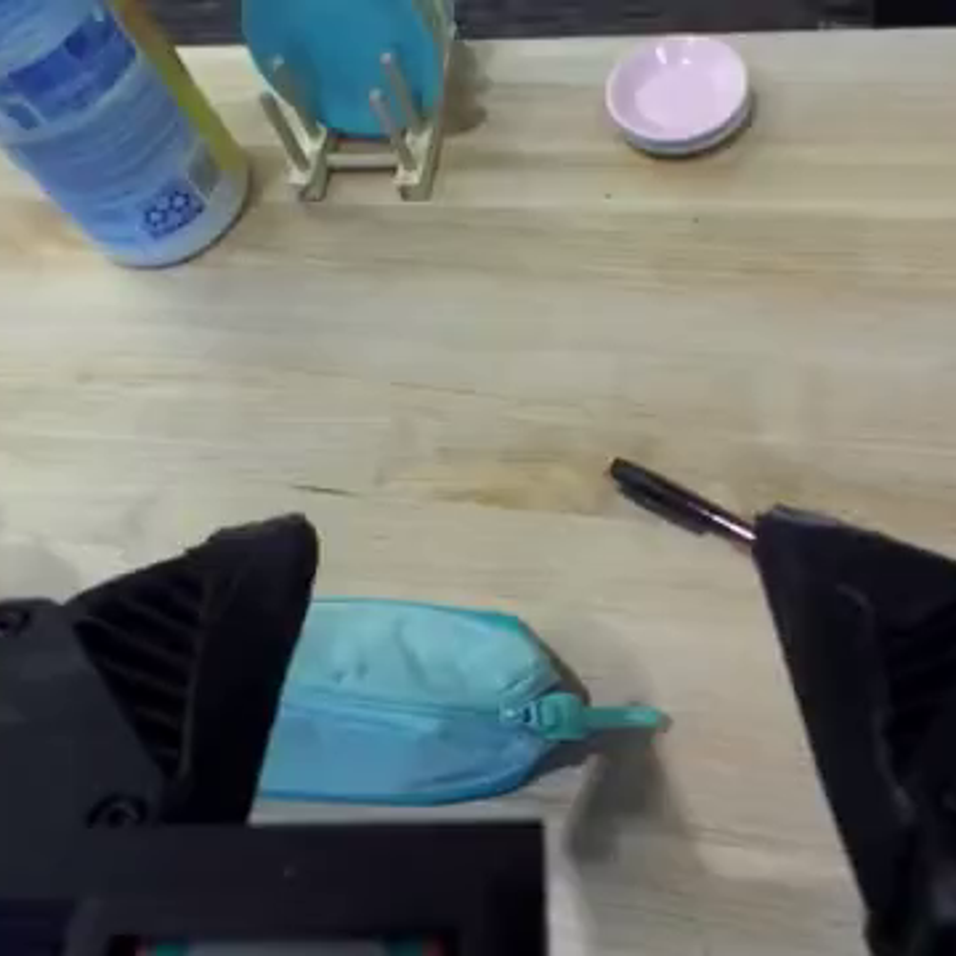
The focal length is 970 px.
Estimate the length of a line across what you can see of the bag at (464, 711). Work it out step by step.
Real size ≈ 7.8 cm
Edge pixels: (461, 799), (469, 608)
Apparent size = √((469 − 461)² + (799 − 608)²) = 191 px
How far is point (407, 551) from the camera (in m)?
0.482
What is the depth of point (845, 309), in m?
0.488
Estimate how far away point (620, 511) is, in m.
0.468
